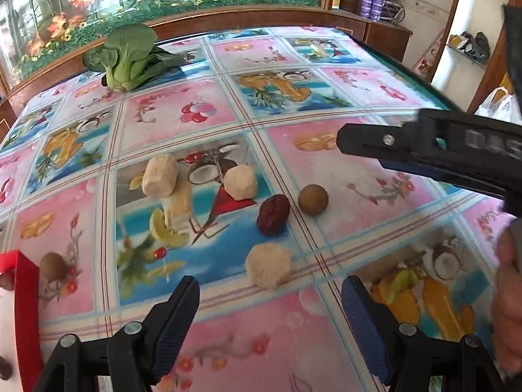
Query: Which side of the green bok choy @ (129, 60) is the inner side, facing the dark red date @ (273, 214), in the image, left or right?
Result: right
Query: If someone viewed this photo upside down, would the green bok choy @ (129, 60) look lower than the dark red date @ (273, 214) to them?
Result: yes
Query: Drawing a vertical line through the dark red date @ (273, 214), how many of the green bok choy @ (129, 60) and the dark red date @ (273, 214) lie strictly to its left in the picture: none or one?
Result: one
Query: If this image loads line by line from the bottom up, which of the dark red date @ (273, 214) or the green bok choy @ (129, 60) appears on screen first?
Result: the dark red date
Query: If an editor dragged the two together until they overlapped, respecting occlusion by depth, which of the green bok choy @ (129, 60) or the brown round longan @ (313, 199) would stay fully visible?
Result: the brown round longan
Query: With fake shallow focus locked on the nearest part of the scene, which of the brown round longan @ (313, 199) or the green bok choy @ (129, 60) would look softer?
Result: the green bok choy
